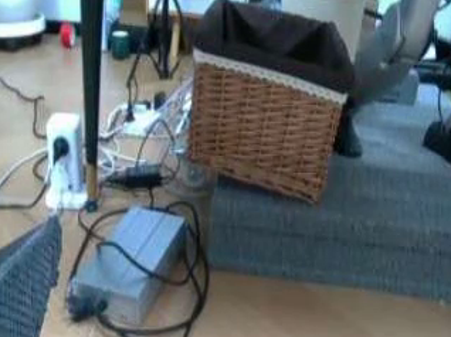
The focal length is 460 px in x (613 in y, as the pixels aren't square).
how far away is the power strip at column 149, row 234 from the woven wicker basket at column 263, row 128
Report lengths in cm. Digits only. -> 28.3
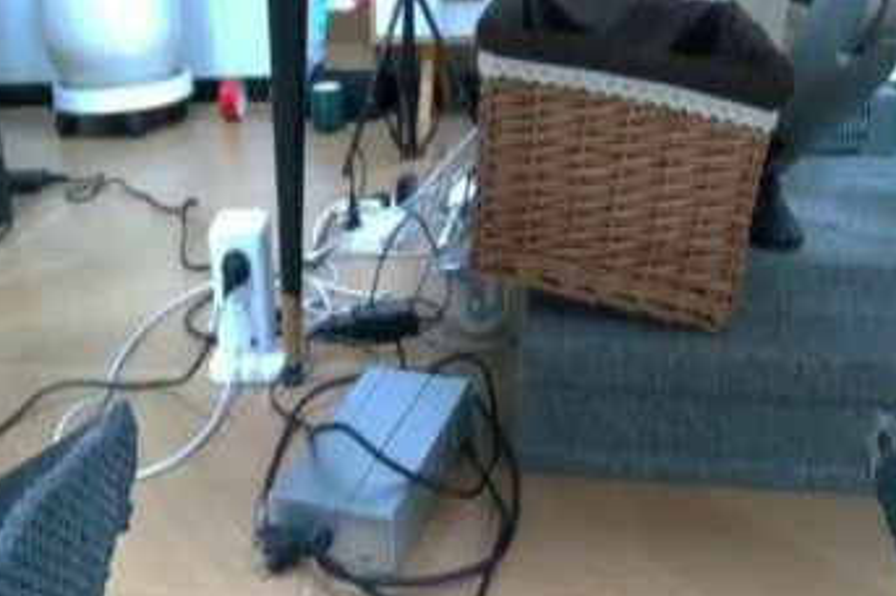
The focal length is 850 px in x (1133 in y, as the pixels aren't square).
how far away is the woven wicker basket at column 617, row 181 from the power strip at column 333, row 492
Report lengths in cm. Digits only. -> 37.9
